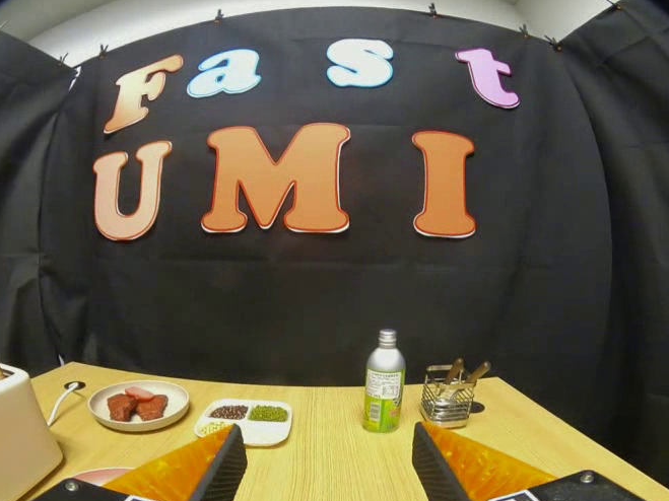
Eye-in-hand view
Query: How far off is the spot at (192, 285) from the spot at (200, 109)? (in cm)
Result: about 59.9 cm
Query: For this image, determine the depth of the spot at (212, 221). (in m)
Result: about 0.829 m
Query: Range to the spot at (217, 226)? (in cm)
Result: about 82.7 cm
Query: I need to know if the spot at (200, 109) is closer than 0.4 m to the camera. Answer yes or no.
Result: no
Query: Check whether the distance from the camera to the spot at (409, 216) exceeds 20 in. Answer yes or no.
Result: yes
